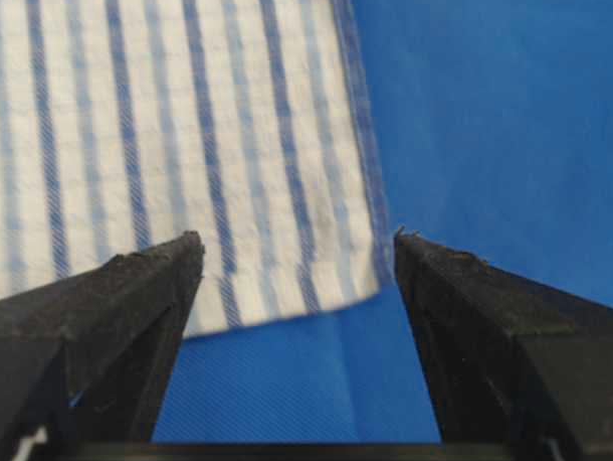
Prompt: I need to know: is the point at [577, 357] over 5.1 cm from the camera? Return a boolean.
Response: true

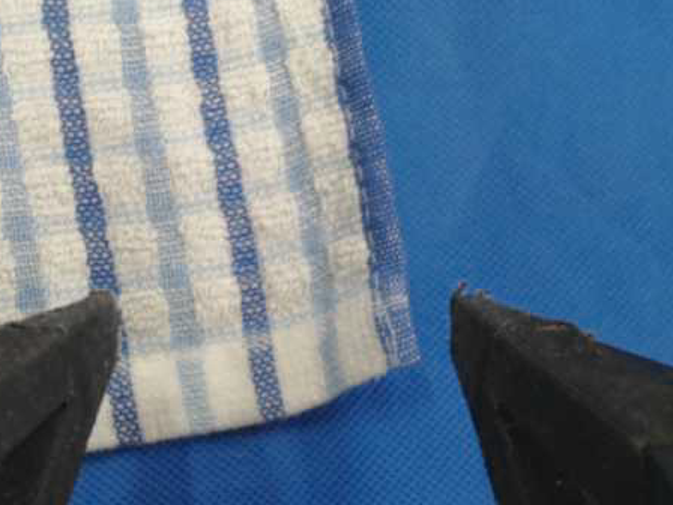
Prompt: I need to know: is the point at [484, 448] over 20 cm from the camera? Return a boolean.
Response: false

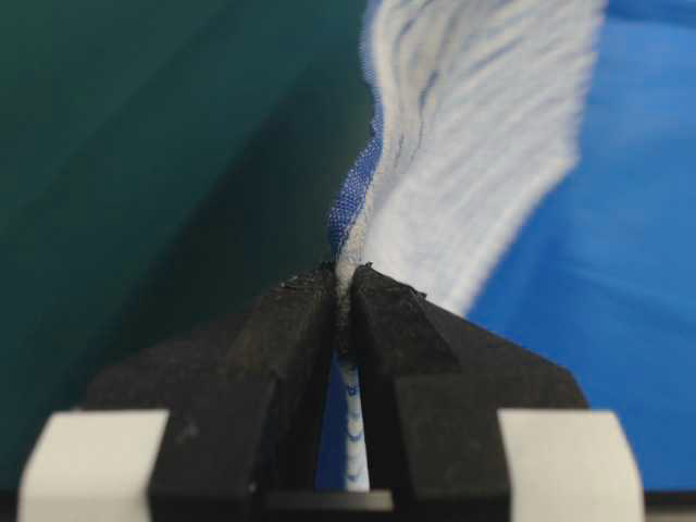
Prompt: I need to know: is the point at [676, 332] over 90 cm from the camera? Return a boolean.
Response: false

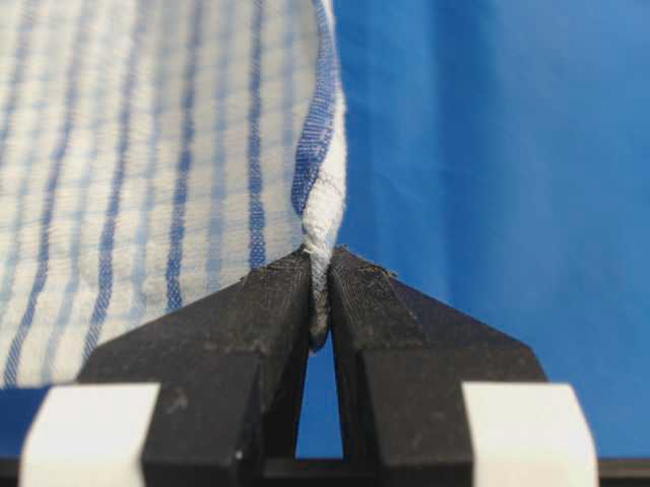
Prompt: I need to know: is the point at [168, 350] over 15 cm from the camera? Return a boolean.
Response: false

